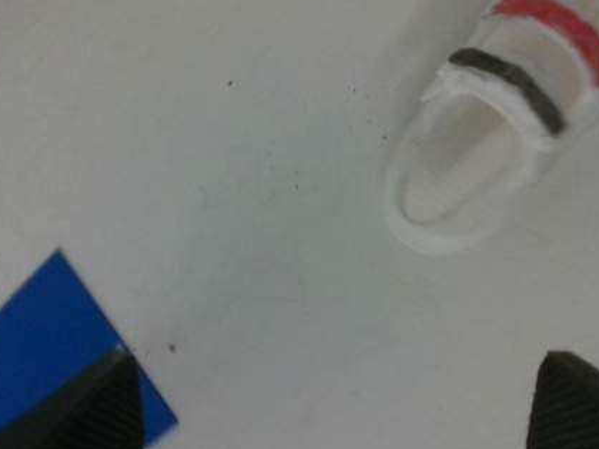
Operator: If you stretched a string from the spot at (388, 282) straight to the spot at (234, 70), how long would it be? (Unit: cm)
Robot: roughly 11.0cm
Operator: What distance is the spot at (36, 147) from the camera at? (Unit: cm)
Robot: roughly 31.4cm
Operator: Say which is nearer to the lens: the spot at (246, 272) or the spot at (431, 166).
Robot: the spot at (431, 166)
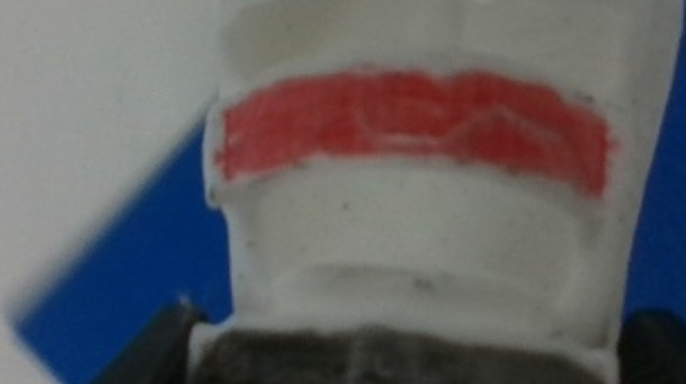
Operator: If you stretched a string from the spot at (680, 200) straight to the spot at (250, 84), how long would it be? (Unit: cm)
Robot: roughly 9.8cm
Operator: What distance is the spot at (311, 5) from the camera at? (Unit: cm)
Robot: roughly 9.6cm
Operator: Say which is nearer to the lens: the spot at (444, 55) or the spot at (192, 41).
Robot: the spot at (444, 55)
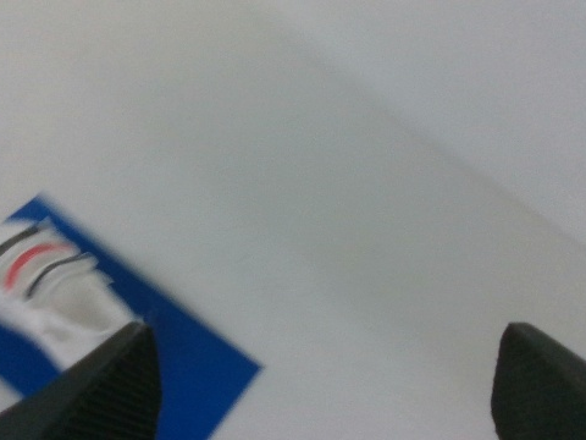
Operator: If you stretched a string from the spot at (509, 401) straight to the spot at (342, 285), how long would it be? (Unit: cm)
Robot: roughly 29.4cm
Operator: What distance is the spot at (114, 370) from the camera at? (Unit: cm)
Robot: roughly 9.4cm
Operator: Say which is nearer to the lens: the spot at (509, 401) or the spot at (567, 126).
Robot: the spot at (509, 401)
